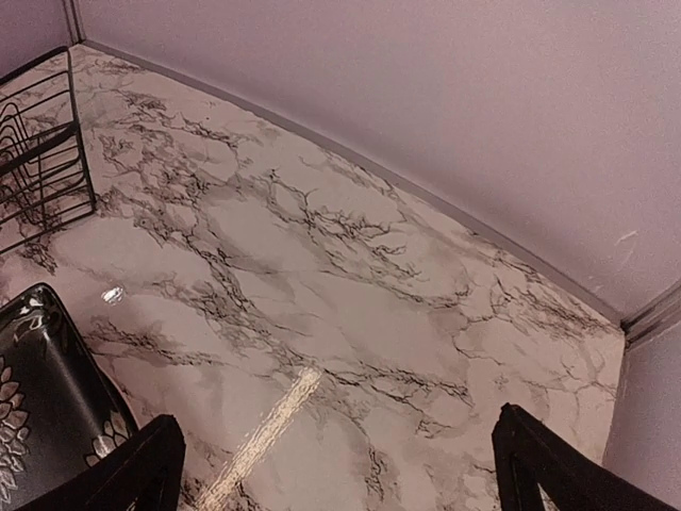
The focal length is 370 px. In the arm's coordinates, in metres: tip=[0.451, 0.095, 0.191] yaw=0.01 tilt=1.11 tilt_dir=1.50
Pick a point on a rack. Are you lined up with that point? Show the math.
Rack: pixel (46, 201)
Where the gripper would land, going straight down: (297, 467)
Error right in the picture ≈ -0.311 m
Error up in the picture ≈ 0.235 m
Picture right, in the arm's axes = (cos(yaw), sin(yaw)) = (cos(0.01), sin(0.01)) = (1.000, 0.010)
Picture up, in the arm's axes = (-sin(yaw), cos(yaw)) = (-0.010, 1.000)
Move = error right × picture right + error up × picture up = -0.311 × (1.000, 0.010) + 0.235 × (-0.010, 1.000) = (-0.313, 0.232) m
New position = tip + move = (0.451, 0.095) + (-0.313, 0.232) = (0.138, 0.327) m
Length of the move = √((-0.313)² + 0.232²) = 0.390 m
Lined up (within 0.02 m)? 0.390 ≥ 0.02, so no
